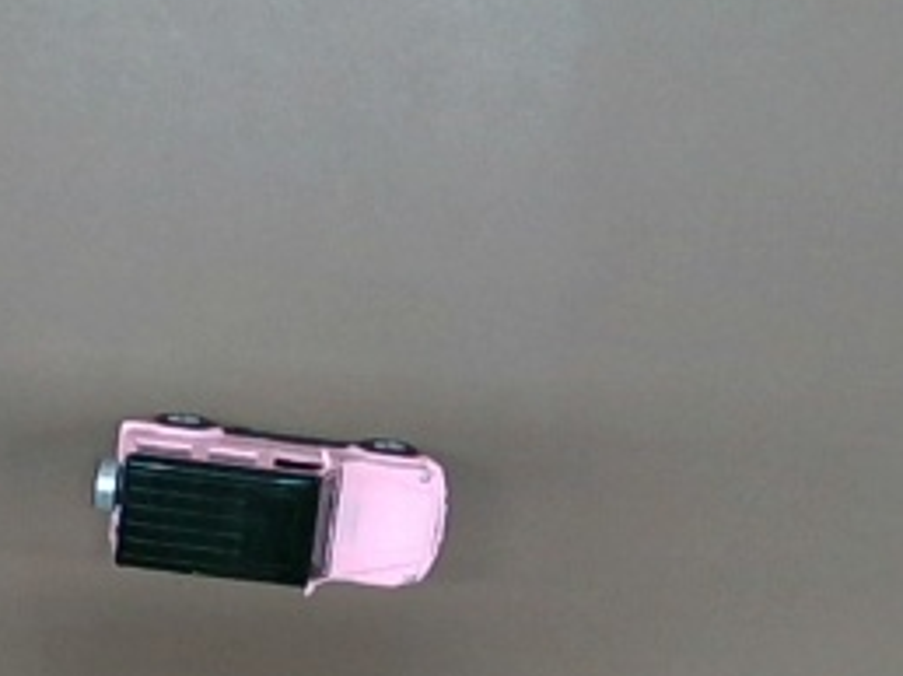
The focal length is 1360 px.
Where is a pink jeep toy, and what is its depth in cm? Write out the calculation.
Location: (211, 499)
Opposite edges: (95, 483), (442, 526)
Size in the image = sqrt((442 - 95)^2 + (526 - 483)^2) = 350 px
True size: about 13.0 cm
Depth = focal length * true size / size in the image = 1360 * 13.0 / 350 = 50.5 cm
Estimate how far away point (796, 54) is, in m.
0.503
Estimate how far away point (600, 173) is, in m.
0.512
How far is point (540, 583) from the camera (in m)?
0.542
